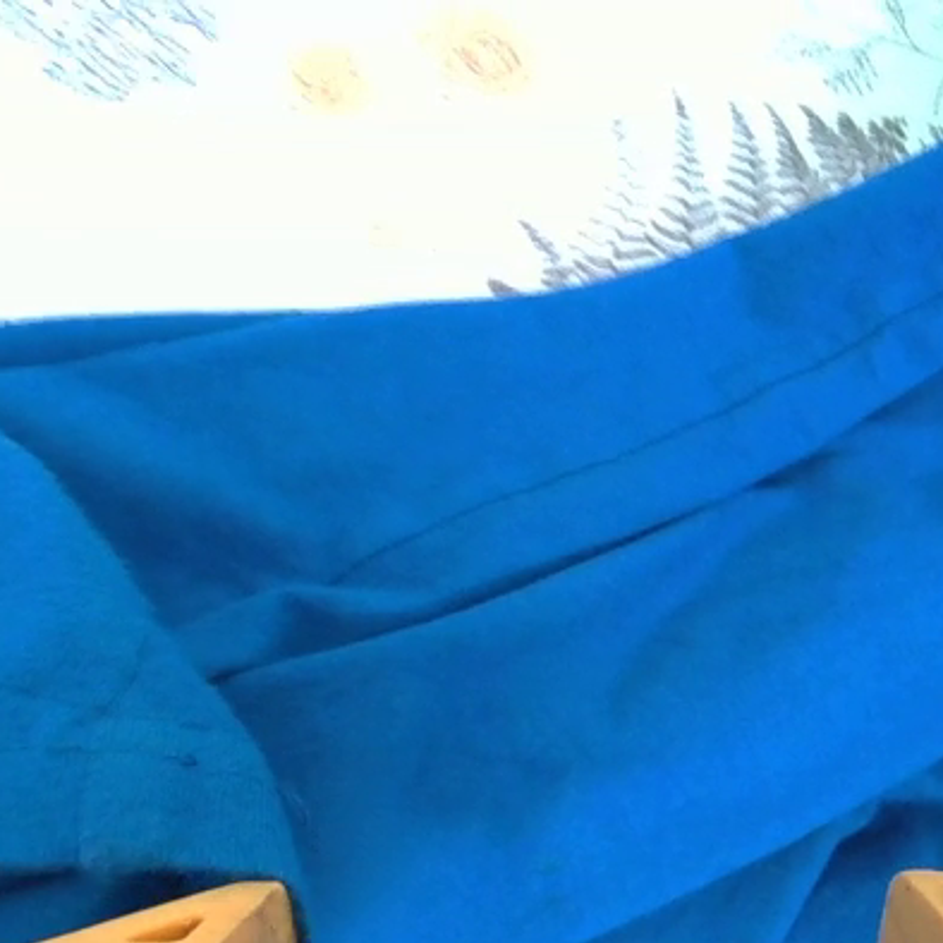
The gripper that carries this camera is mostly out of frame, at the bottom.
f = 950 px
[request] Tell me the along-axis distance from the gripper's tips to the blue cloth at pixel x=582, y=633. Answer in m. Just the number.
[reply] 0.091
